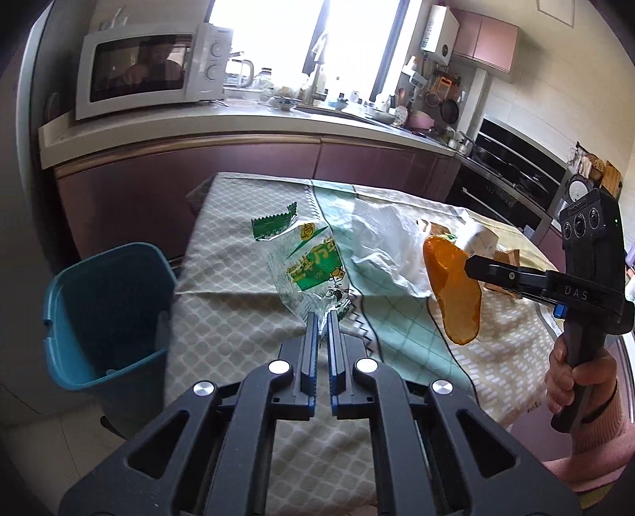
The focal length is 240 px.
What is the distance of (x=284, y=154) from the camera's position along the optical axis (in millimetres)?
625

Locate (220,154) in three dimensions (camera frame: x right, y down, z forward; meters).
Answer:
(-0.231, -0.235, 0.498)

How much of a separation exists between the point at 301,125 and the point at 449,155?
133.9cm

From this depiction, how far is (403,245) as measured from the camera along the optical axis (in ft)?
0.906

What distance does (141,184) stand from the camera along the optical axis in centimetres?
40.2

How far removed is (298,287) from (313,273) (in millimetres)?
11

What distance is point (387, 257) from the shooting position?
257 mm

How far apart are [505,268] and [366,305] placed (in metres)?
0.132

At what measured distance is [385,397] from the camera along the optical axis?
2.49 inches

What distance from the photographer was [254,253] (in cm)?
24.7

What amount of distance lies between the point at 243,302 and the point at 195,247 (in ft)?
0.289

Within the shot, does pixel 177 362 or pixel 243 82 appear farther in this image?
pixel 243 82

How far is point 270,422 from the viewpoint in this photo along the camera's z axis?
5.7 centimetres

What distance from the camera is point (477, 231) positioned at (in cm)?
26.4

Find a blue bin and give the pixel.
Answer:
[106,310]

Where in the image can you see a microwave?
(151, 67)

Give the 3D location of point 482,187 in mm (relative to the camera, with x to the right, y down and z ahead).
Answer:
(1194, -504, 1459)

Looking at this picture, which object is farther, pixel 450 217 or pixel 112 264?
pixel 450 217

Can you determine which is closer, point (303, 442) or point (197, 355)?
point (303, 442)

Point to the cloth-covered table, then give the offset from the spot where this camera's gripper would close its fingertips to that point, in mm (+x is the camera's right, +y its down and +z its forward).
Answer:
(237, 317), offset (-65, 14, 52)
